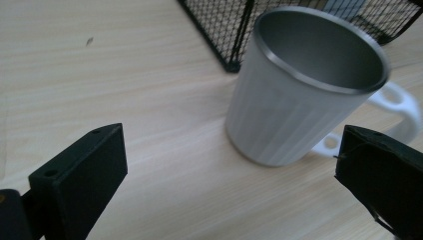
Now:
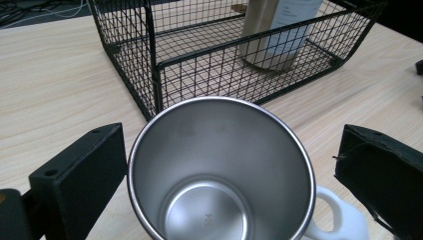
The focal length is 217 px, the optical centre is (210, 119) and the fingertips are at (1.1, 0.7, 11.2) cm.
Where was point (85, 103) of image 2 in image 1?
[160, 33]
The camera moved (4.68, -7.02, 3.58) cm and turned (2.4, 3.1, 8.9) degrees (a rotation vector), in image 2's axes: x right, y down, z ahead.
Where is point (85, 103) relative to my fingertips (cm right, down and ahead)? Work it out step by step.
In image 1: (160, 33)
Lens distortion: small
Corrected for the turn = (160, 33) rotated by (-2.4, -3.1, -8.9) degrees = (136, 52)
Shift in x = 136 - 85 = 51 px
Pixels from centre = 136 - 210 = -74 px
Depth = (focal length · move right - pixels from centre · move ahead) / shift = (217 · 4.68 - (-74) · 3.58) / 51 = (1015.56 - (-264.92)) / 51 = 1280.48 / 51 = 25.1 cm
Right of the camera = (x - centre x) · depth / focal length = (85 - 210) · 25.1 / 217 = -14.5 cm
Down from the camera = (y - centre y) · depth / focal length = (103 - 119) · 25.1 / 217 = -1.9 cm
Offset = (right, down, depth) - fingertips = (-14.5, -1.9, 25.1) - (1.1, 0.7, 11.2) = (-15.6, -2.6, 13.9) cm
Between the fingers? no
